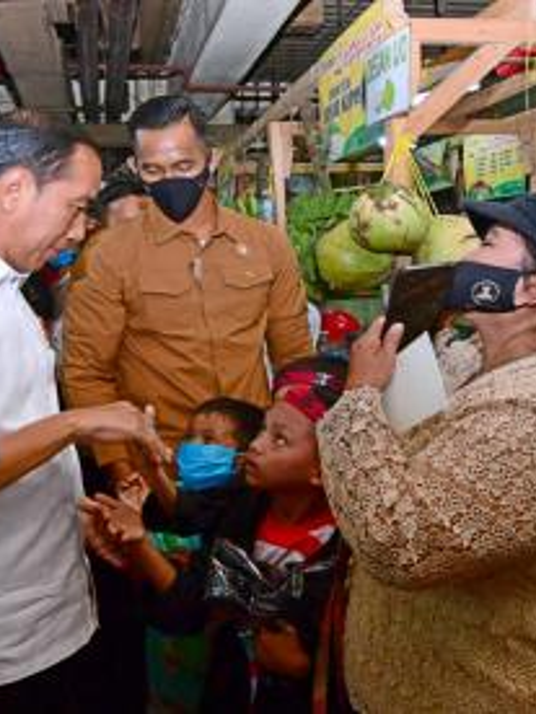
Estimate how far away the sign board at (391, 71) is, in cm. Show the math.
Edges: (408, 29), (368, 124)
True size ≈ 29.8 cm
Apparent size = √((408 − 368)² + (124 − 29)²) = 103 px
Focal length ≈ 940 px
Depth = focal length × true size / apparent size = 940 × 29.8 / 103 = 272.0 cm
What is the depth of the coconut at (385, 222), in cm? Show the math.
Edges: (348, 218), (432, 218)
True size ≈ 24.6 cm
Apparent size = 432 − 348 = 84 px
Depth = focal length × true size / apparent size = 940 × 24.6 / 84 = 275.3 cm
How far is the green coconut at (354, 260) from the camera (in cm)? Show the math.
Edges: (317, 240), (379, 287)
True size ≈ 31.0 cm
Apparent size = √((379 − 317)² + (287 − 240)²) = 78 px
Depth = focal length × true size / apparent size = 940 × 31.0 / 78 = 373.6 cm
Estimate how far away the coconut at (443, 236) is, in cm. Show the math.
Edges: (421, 243), (479, 243)
True size ≈ 18.0 cm
Apparent size = 479 − 421 = 58 px
Depth = focal length × true size / apparent size = 940 × 18.0 / 58 = 291.7 cm
